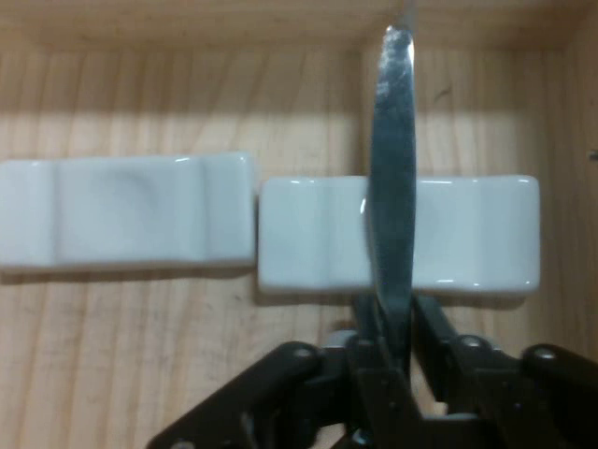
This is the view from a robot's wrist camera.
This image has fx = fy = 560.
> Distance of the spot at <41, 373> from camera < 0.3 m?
yes
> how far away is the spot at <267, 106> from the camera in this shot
254 mm
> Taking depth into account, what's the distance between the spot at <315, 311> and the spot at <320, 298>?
5 mm
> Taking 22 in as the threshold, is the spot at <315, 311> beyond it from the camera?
no
